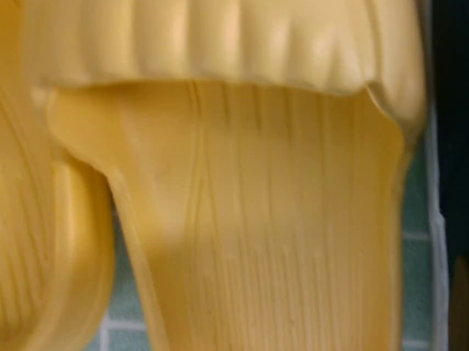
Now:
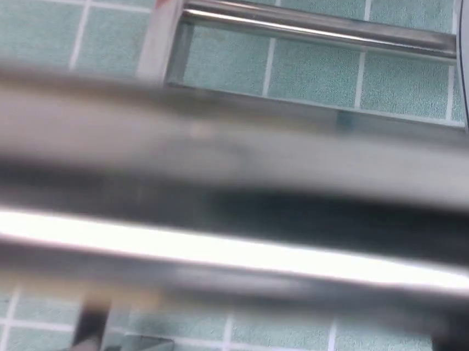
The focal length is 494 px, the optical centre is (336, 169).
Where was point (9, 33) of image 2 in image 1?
out of view
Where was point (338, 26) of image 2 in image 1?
out of view
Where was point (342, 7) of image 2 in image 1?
out of view
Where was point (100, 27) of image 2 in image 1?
out of view
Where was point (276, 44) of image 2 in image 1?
out of view
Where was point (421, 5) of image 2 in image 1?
out of view
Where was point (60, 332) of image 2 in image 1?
out of view
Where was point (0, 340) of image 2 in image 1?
out of view
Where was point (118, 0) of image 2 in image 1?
out of view
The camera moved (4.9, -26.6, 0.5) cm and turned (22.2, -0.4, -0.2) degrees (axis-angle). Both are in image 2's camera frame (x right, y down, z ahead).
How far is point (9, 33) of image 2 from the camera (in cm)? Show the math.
Match in image 1: out of view, so can't triangulate
Depth ≈ 25.7 cm
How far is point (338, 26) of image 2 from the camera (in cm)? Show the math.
Match in image 1: out of view, so can't triangulate
Depth ≈ 25.4 cm
